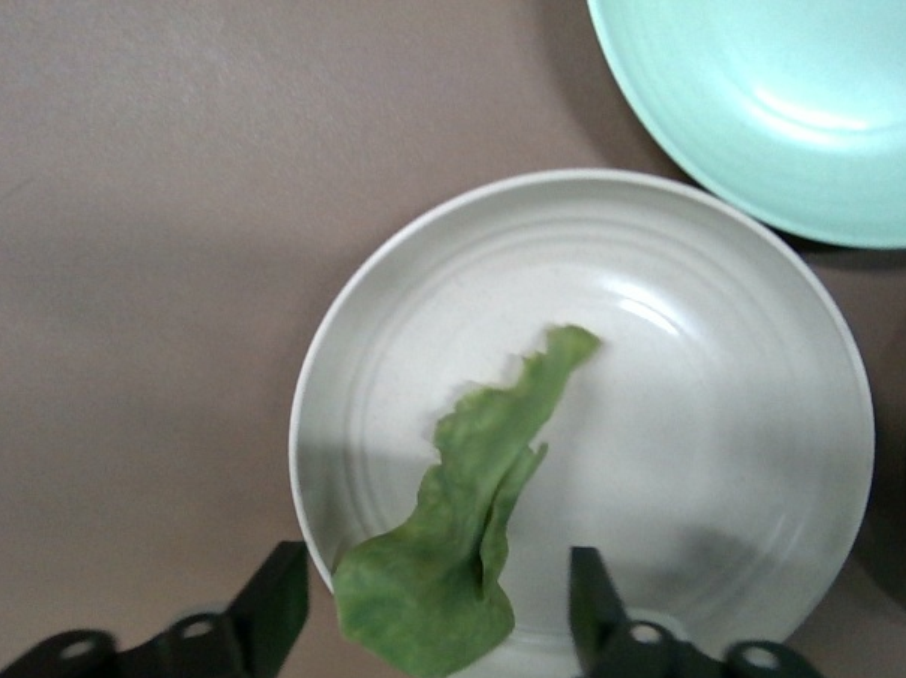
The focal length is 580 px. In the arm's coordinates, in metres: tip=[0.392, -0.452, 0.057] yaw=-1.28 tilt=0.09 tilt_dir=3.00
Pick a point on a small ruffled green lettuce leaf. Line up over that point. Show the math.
Small ruffled green lettuce leaf: pixel (418, 594)
Going straight down, the gripper lands at: (448, 531)
Offset right in the image ≈ -0.010 m
Offset up in the image ≈ -0.020 m
Image right, in the arm's axes = (cos(yaw), sin(yaw)) = (cos(-1.28), sin(-1.28)) = (0.287, -0.958)
Image up, in the arm's axes = (-sin(yaw), cos(yaw)) = (0.958, 0.287)
Move = offset right × image right + offset up × image up = -0.010 × (0.287, -0.958) + (-0.020) × (0.958, 0.287) = (-0.022, 0.004) m
Goal = tip + move = (0.392, -0.452) + (-0.022, 0.004) = (0.370, -0.448) m
Length of the move = √((-0.022)² + 0.004²) = 0.022 m
Lined up already (within 0.02 m)? 0.022 ≥ 0.02, so no
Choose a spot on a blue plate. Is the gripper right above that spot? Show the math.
Blue plate: pixel (801, 108)
Going straight down, the gripper lands at: (448, 531)
Offset right in the image ≈ 0.117 m
Offset up in the image ≈ 0.137 m
Image right, in the arm's axes = (cos(yaw), sin(yaw)) = (cos(-1.28), sin(-1.28)) = (0.287, -0.958)
Image up, in the arm's axes = (-sin(yaw), cos(yaw)) = (0.958, 0.287)
Move = offset right × image right + offset up × image up = 0.117 × (0.287, -0.958) + 0.137 × (0.958, 0.287) = (0.165, -0.073) m
Goal = tip + move = (0.392, -0.452) + (0.165, -0.073) = (0.557, -0.525) m
Length of the move = √(0.165² + (-0.073)²) = 0.180 m
Lined up (within 0.02 m)? 0.180 ≥ 0.02, so no
